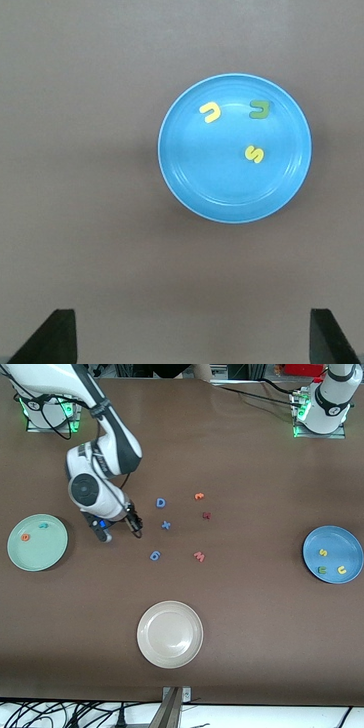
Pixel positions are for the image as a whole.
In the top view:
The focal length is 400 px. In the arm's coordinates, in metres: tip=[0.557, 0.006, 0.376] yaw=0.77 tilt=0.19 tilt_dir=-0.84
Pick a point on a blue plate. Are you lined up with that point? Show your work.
Blue plate: at (206, 182)
Spot straight below the gripper: (213, 136)
Offset right in the picture ≈ -0.011 m
Offset up in the picture ≈ -0.062 m
Picture right, in the arm's axes = (cos(yaw), sin(yaw)) = (cos(0.77), sin(0.77)) = (0.718, 0.696)
Picture up, in the arm's axes = (-sin(yaw), cos(yaw)) = (-0.696, 0.718)
Move = offset right × picture right + offset up × picture up = -0.011 × (0.718, 0.696) + (-0.062) × (-0.696, 0.718) = (0.035, -0.052) m
New position = tip + move = (0.557, 0.006) + (0.035, -0.052) = (0.592, -0.046) m
Distance to move = √(0.035² + (-0.052)²) = 0.063 m
Lined up (within 0.02 m)? 0.063 ≥ 0.02, so no
